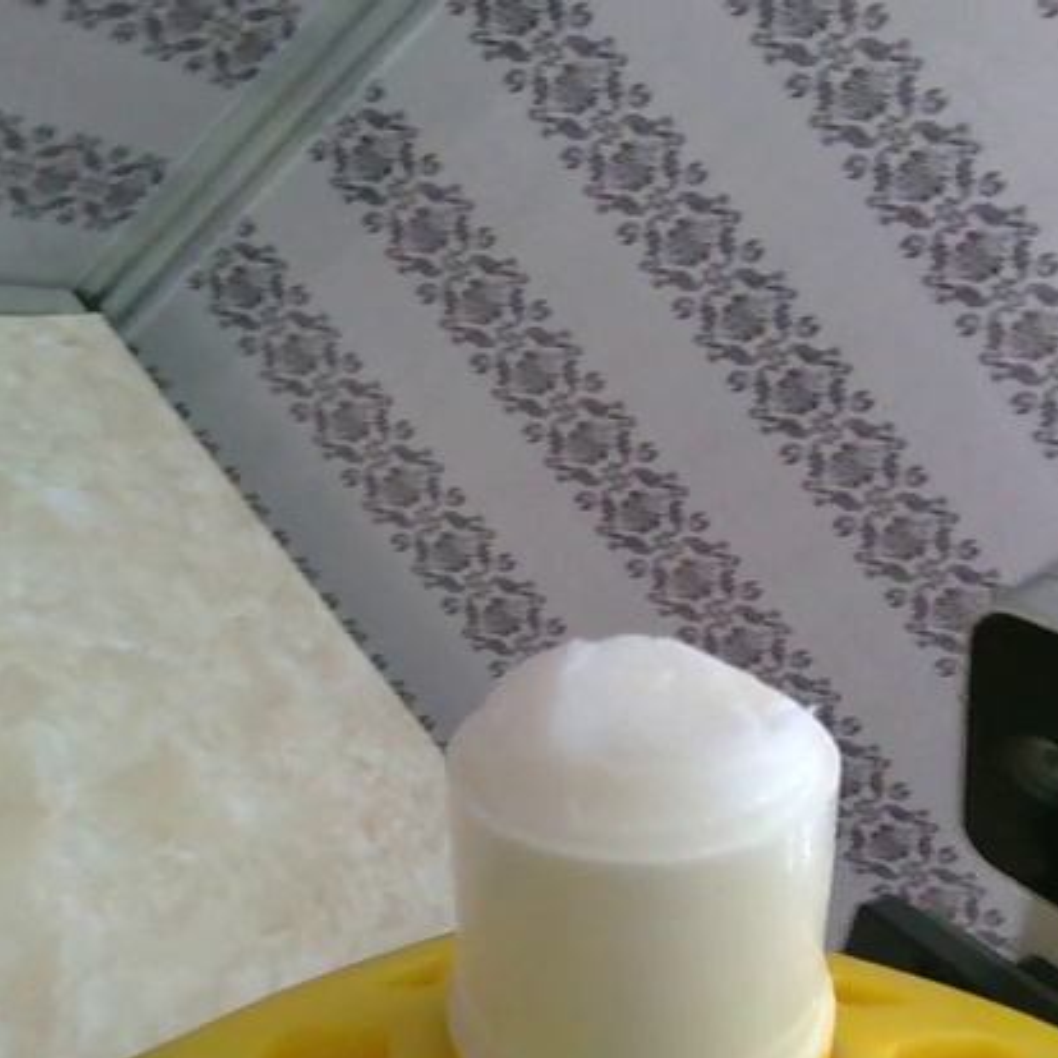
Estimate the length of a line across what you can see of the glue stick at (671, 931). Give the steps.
True size: about 2.3 cm
Edge pixels: (458, 931), (824, 931)
Size in pixels = 824 - 458 = 366 px
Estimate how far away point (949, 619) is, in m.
0.68
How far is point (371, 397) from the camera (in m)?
0.72
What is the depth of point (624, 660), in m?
0.06
